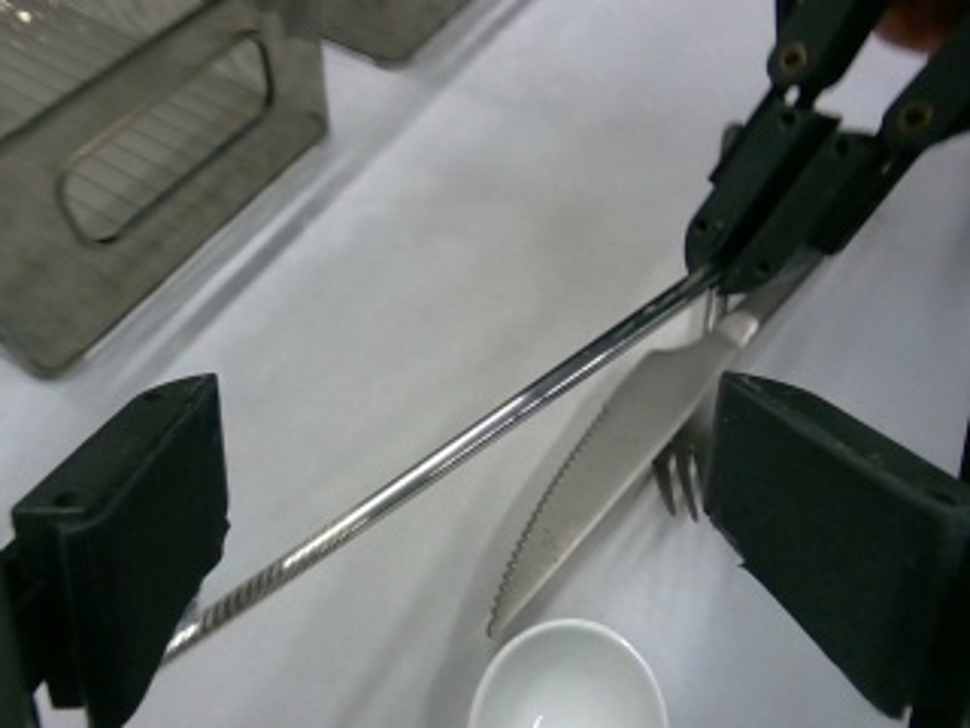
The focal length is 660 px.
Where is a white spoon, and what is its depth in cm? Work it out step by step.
Pixel: (565, 680)
Opposite edges: (486, 673), (653, 673)
Apparent size = 653 - 486 = 167 px
True size ~ 3.6 cm
Depth = focal length * true size / apparent size = 660 * 3.6 / 167 = 14.2 cm
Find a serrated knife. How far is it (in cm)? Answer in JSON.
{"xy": [604, 471], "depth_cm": 17.9}
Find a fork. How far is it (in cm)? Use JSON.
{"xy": [683, 471], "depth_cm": 18.9}
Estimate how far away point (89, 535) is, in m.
0.061
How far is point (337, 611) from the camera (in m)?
0.171
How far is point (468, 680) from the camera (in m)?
0.162
